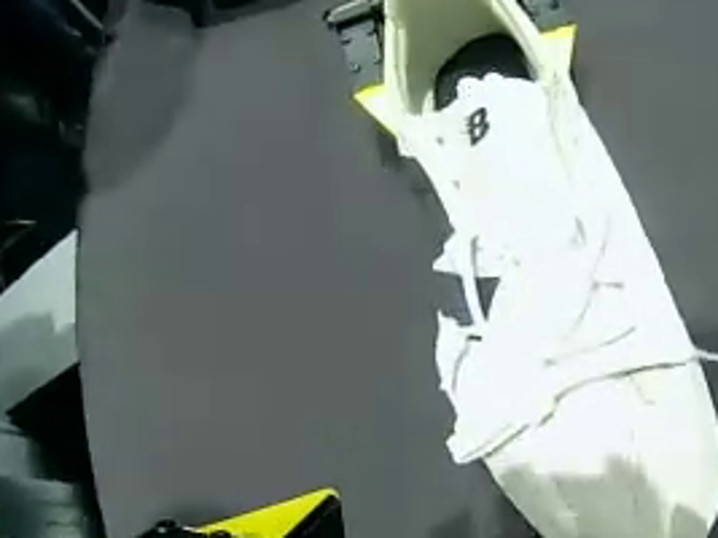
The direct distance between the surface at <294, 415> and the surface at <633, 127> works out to 25 cm.
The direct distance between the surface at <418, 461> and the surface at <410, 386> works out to 4 cm.
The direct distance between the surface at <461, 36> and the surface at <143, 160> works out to 29 cm.
